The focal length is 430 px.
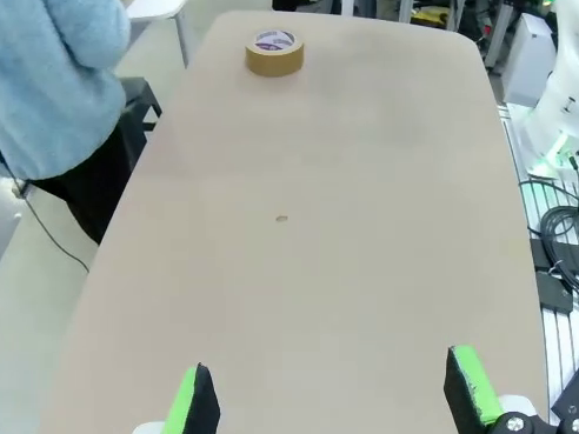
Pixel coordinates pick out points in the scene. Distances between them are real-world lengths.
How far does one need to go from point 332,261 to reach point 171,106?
409 mm

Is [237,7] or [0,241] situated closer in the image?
[0,241]

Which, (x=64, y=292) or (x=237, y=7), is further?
(x=237, y=7)

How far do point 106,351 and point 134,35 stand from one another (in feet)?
9.01

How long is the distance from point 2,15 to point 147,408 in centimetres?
55.9

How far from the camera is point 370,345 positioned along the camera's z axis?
0.47 m

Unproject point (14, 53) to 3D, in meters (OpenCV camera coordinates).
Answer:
(-0.406, -0.248, 0.508)

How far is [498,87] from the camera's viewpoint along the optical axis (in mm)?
2288

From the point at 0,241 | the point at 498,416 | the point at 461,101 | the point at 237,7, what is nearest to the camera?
the point at 498,416

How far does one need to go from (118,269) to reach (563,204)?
84.7 centimetres

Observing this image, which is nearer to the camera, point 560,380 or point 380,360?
point 380,360

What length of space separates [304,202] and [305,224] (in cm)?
3.5

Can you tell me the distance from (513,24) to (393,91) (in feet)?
6.84

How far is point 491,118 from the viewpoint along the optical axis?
2.309 feet

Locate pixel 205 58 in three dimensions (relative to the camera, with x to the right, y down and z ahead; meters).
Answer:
(-0.168, -0.319, 0.805)

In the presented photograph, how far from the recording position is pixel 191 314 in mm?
493

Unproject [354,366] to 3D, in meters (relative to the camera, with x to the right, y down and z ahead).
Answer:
(0.073, 0.167, 0.454)

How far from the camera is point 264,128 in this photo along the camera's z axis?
67.7cm

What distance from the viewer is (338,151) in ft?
2.12

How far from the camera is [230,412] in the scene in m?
0.42

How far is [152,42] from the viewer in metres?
2.57

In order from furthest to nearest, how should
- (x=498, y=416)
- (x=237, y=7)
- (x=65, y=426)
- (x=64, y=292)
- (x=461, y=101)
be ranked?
(x=237, y=7), (x=64, y=292), (x=461, y=101), (x=65, y=426), (x=498, y=416)

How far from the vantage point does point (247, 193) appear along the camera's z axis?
1.960 ft
